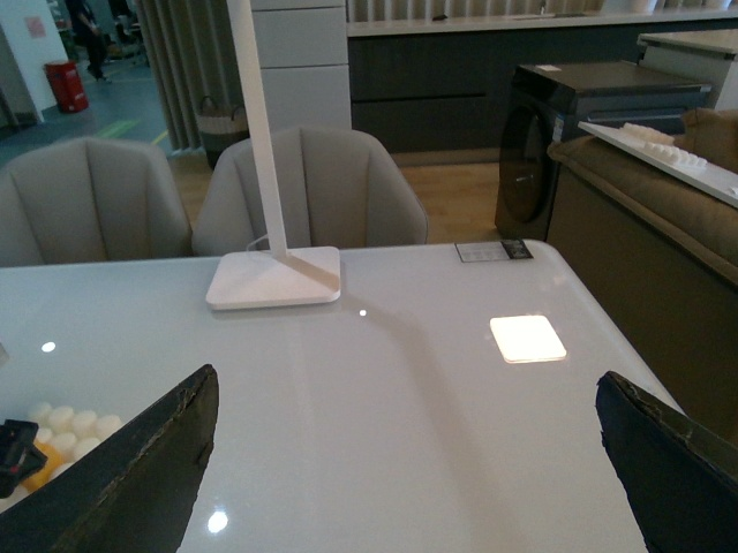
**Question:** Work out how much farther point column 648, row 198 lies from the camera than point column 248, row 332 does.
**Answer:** Just about 63.3 centimeters.

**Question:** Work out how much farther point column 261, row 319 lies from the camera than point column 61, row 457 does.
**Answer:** Just about 26.5 centimeters.

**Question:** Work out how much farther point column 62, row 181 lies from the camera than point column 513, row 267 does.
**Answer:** Just about 14.2 centimeters.

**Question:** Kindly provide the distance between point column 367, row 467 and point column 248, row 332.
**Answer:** About 30.5 centimeters.

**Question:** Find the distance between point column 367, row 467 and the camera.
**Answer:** Somewhere near 50.3 centimeters.

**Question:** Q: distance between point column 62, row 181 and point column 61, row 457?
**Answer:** They're about 74.8 centimeters apart.

